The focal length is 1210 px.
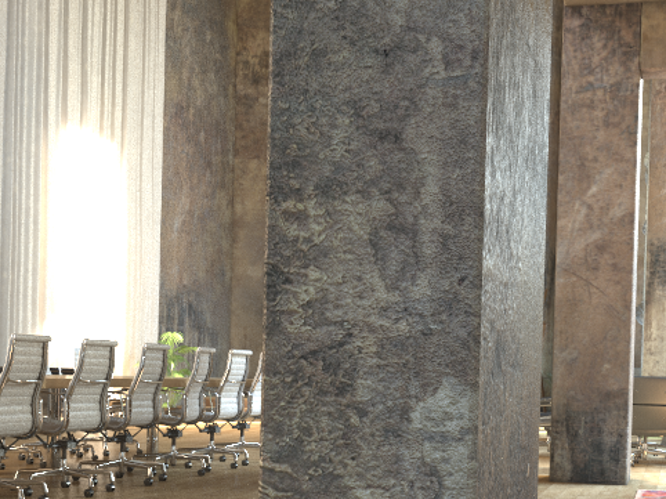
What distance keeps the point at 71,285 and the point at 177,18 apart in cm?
661

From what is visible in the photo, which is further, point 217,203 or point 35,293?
point 217,203

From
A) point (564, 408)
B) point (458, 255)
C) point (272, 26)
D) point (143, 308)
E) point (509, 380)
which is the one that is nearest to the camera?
point (458, 255)

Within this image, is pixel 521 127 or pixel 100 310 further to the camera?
pixel 100 310

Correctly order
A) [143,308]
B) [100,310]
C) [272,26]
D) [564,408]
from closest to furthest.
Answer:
[272,26] < [564,408] < [100,310] < [143,308]

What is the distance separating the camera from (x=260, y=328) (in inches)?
999

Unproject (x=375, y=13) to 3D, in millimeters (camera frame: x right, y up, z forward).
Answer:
(83, 460, 2476)

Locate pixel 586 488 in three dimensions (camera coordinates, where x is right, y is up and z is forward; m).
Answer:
(1.96, -1.84, 9.23)

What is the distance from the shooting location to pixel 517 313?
2887 millimetres

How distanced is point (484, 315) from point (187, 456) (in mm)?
7482

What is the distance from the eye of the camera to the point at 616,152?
9926 millimetres

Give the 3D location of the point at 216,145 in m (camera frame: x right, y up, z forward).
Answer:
(-2.32, 2.02, 24.57)

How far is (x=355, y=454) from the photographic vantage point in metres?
2.39

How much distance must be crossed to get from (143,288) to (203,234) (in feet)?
10.9

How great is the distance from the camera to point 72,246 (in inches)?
723

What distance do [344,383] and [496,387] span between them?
366 mm

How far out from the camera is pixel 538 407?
3.35 m

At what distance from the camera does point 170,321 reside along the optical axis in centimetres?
2225

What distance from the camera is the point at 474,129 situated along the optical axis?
240 cm

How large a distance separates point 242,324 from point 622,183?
16.1 m

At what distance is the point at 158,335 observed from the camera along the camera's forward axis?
21.7 meters

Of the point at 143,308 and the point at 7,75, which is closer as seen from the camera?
the point at 7,75

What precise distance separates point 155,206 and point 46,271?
4.03 m
